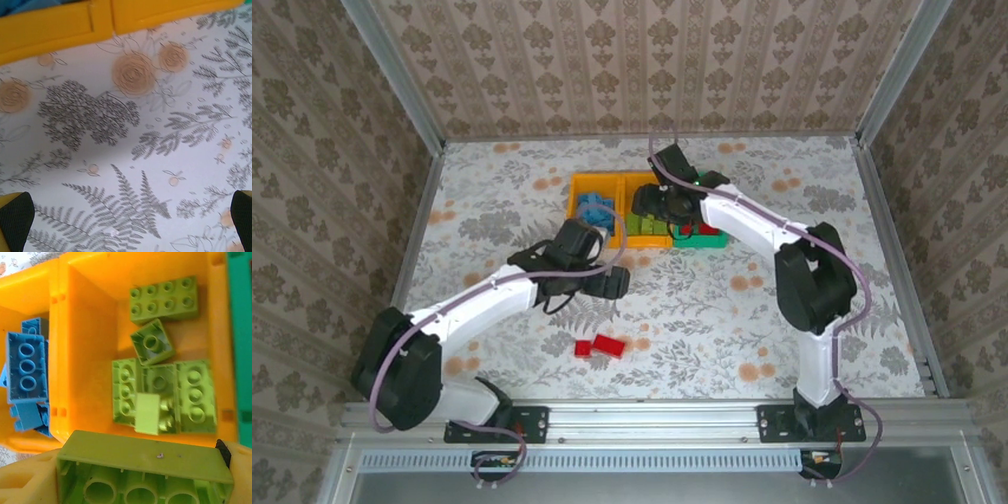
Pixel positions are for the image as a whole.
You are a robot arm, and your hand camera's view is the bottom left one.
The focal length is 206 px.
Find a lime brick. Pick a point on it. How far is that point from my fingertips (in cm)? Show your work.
Where the fingertips would meet: pixel (140, 456), depth ~ 9.3 cm
Lime brick: pixel (144, 471), depth ~ 6.9 cm
Ahead = object depth - fingertip depth = 6.9 - 9.3 = -2.4 cm
Right of the fingertips ~ 0.1 cm
Down from the fingertips ~ -0.4 cm
Straight-line distance = sqrt(ahead**2 + right**2 + down**2) = sqrt((-2.4)**2 + 0.1**2 + (-0.4)**2) = 2.4 cm
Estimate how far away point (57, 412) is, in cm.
15.5
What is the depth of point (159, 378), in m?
0.194
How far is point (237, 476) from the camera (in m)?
0.062
